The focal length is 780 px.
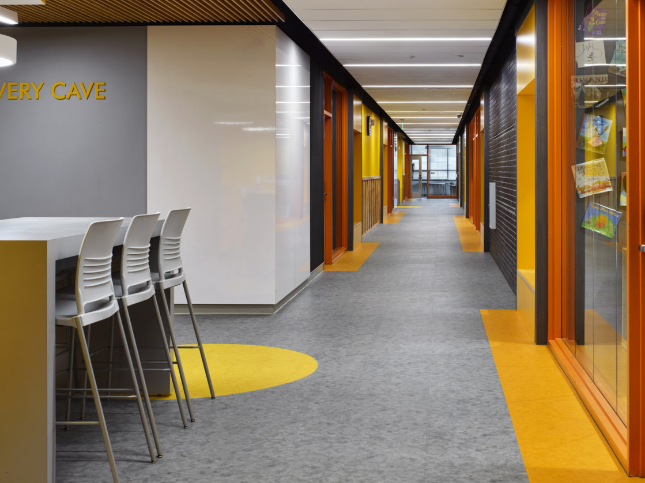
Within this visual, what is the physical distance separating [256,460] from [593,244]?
223 centimetres

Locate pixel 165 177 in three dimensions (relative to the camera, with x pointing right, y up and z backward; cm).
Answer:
(-150, 61, -735)

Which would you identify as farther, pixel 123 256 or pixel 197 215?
pixel 197 215

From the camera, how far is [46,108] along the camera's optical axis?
24.2ft

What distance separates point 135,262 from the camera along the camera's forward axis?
3.78 meters

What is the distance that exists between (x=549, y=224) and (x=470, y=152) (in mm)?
15620

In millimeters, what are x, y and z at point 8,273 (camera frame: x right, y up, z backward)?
(-1217, -124, -2973)

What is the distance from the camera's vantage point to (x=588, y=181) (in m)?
4.44

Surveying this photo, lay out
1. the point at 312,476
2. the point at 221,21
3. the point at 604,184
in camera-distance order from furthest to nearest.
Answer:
1. the point at 221,21
2. the point at 604,184
3. the point at 312,476

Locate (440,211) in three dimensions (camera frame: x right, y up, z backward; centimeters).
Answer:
(417, 108, -2774)

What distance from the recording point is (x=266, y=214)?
740 cm

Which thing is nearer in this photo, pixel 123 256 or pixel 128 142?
pixel 123 256

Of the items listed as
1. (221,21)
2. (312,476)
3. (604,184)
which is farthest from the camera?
(221,21)

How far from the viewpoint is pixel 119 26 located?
23.9 ft

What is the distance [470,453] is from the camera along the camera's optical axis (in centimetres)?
355

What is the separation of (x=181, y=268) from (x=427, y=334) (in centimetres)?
260

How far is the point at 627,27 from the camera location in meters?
3.21

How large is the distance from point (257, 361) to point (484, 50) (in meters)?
5.24

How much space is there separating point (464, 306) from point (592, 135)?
11.8 feet

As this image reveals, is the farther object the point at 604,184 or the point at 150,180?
the point at 150,180

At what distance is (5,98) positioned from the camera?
290 inches

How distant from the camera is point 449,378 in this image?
494 centimetres

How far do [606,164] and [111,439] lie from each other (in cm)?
283
